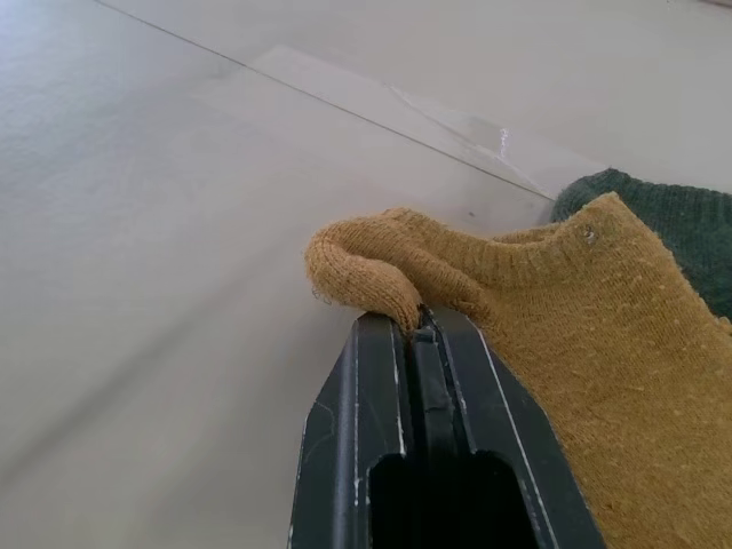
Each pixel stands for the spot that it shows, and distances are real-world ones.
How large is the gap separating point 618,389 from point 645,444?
11mm

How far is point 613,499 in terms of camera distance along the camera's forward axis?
0.078 metres

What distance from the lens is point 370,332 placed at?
7.8 cm

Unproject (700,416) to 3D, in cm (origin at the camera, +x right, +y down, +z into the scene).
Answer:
(6.5, 2.7, 8.5)

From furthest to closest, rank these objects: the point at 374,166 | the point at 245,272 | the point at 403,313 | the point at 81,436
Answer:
the point at 374,166, the point at 245,272, the point at 81,436, the point at 403,313

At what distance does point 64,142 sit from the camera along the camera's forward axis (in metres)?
0.182

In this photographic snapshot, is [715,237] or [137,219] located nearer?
[715,237]

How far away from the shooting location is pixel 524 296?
4.13 inches

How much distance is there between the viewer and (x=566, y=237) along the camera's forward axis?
0.339 feet

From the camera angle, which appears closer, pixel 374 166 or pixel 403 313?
pixel 403 313

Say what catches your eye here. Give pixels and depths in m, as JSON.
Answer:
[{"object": "mustard sock", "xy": [538, 297], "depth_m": 0.104}]

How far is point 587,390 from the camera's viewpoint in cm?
9.2

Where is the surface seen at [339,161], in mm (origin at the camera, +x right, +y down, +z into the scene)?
(-8, -44, 177)

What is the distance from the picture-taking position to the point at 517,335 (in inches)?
4.00

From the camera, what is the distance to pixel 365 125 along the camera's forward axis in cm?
19.3

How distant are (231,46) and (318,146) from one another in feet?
0.325

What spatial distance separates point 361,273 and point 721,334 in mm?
74

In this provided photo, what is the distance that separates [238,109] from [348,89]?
51 mm
